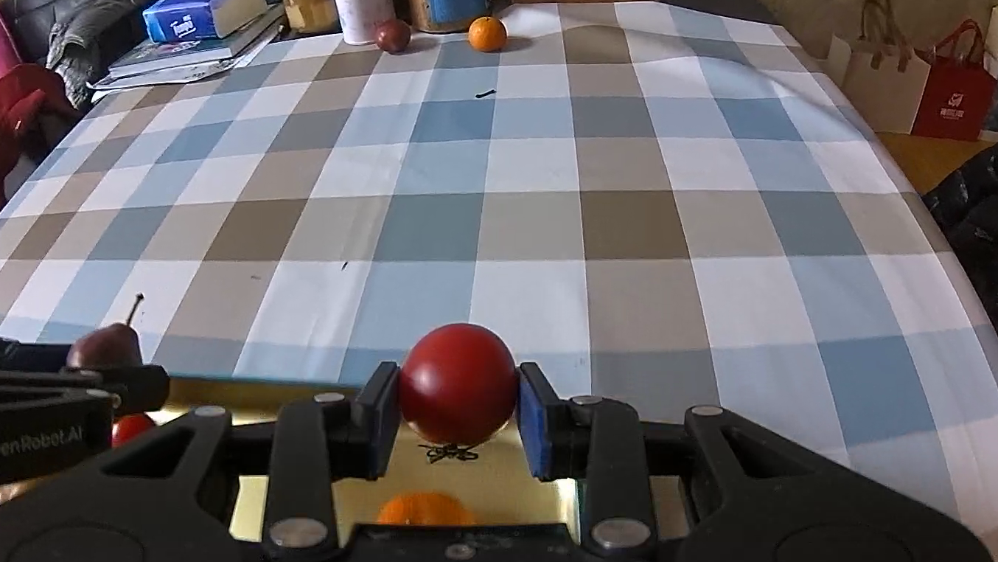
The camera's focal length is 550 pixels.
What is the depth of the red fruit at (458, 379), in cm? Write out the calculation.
Real size ≈ 3.1 cm
Endpoints: (458, 324), (458, 444)
Size in the image = 444 - 324 = 120 px
Depth = focal length * real size / size in the image = 550 * 3.1 / 120 = 14.2 cm
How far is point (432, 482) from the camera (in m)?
0.227
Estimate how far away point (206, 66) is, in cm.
62.5
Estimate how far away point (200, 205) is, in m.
0.407
